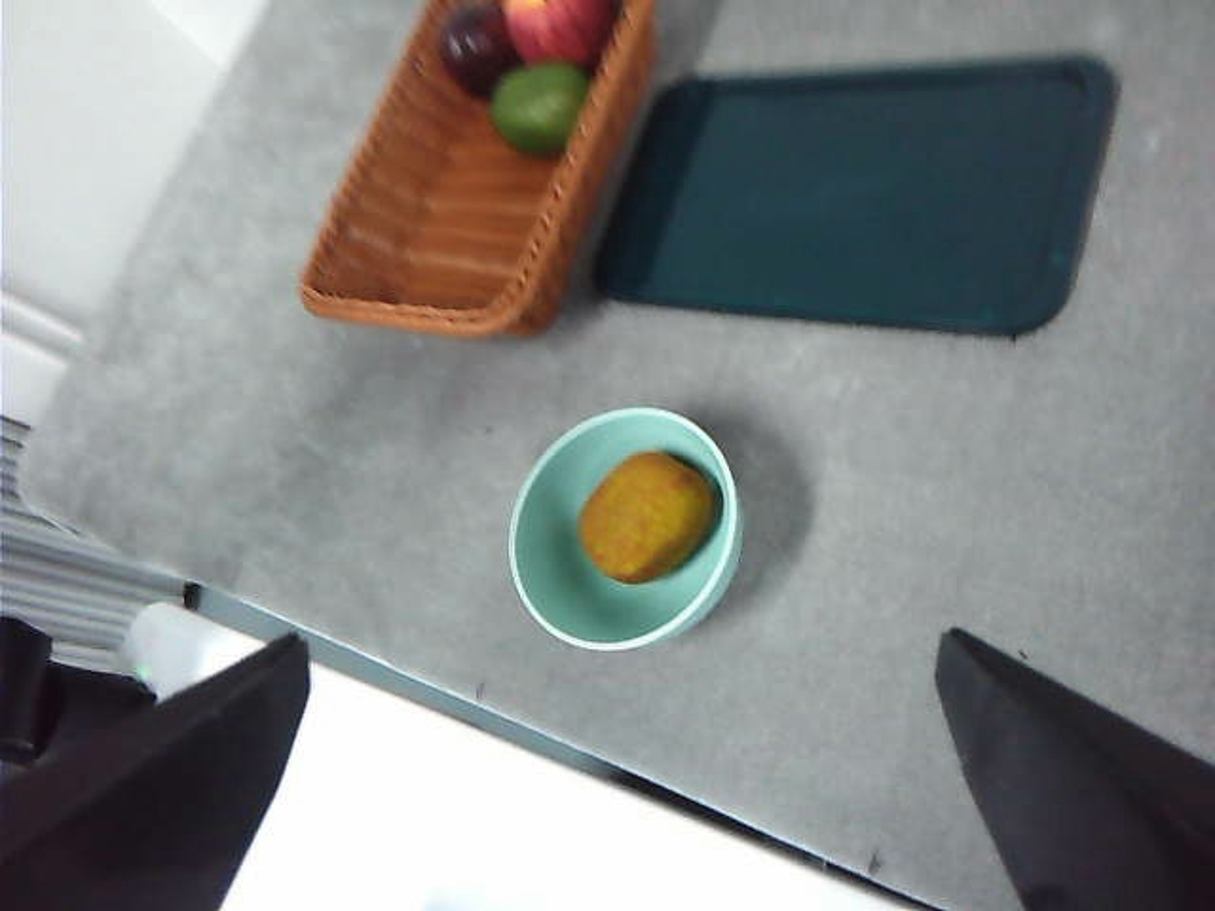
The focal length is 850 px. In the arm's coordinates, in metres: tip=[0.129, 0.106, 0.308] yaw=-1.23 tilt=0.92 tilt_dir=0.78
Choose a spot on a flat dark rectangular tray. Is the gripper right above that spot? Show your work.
Flat dark rectangular tray: pixel (864, 190)
Where the gripper would land: (963, 789)
Error right in the image ≈ -0.002 m
Error up in the image ≈ 0.307 m
Image right, in the arm's axes = (cos(yaw), sin(yaw)) = (cos(-1.23), sin(-1.23)) = (0.334, -0.942)
Image up, in the arm's axes = (-sin(yaw), cos(yaw)) = (0.942, 0.334)
Move = error right × image right + error up × image up = -0.002 × (0.334, -0.942) + 0.307 × (0.942, 0.334) = (0.289, 0.104) m
New position = tip + move = (0.129, 0.106) + (0.289, 0.104) = (0.418, 0.210) m
Distance to move = √(0.289² + 0.104²) = 0.307 m
Lined up (within 0.02 m)? 0.307 ≥ 0.02, so no
